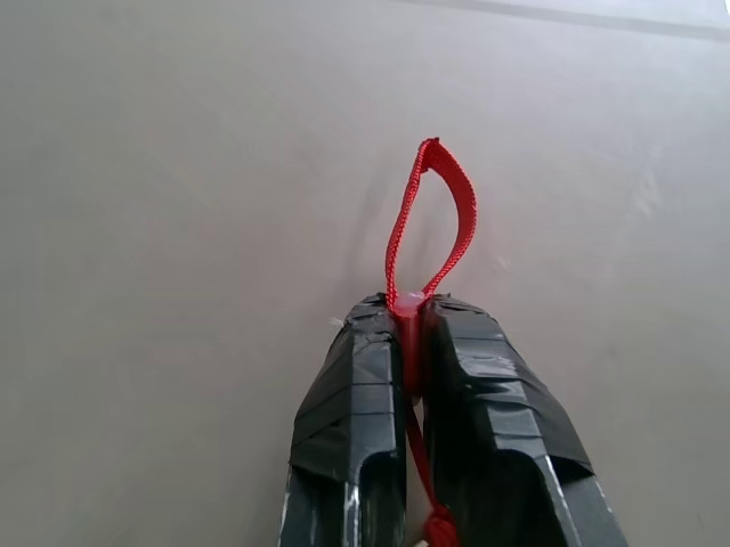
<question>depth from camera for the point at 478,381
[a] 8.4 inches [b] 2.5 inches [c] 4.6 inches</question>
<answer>b</answer>
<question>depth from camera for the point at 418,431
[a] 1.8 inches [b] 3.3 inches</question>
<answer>b</answer>
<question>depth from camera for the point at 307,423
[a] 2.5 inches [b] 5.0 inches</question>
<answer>a</answer>
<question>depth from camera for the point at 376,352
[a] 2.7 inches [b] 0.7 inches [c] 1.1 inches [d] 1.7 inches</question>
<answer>a</answer>
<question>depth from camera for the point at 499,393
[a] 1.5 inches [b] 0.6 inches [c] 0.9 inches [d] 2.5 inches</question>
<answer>d</answer>
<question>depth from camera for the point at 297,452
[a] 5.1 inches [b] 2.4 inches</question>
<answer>b</answer>
